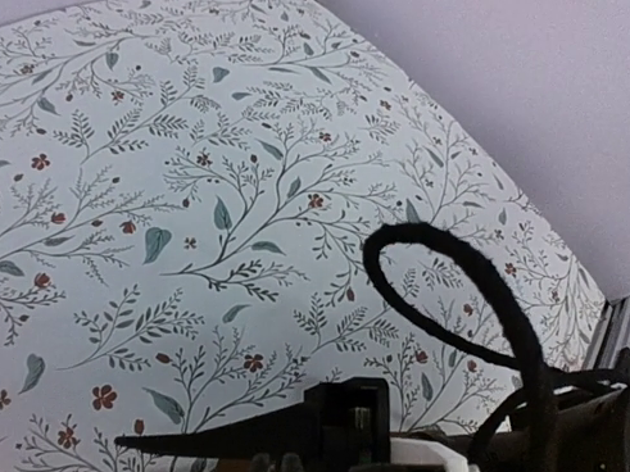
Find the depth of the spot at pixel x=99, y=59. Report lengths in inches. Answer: That's 15.5 in.
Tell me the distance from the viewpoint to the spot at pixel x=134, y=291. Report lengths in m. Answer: It's about 0.285 m away.
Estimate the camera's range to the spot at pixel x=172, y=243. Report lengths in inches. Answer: Maybe 12.5 in.
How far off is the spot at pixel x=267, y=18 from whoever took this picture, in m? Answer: 0.551 m, roughly.
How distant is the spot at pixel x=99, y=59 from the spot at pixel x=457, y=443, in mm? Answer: It comes to 458 mm.
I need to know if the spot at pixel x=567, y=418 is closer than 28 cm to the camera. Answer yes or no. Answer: Yes
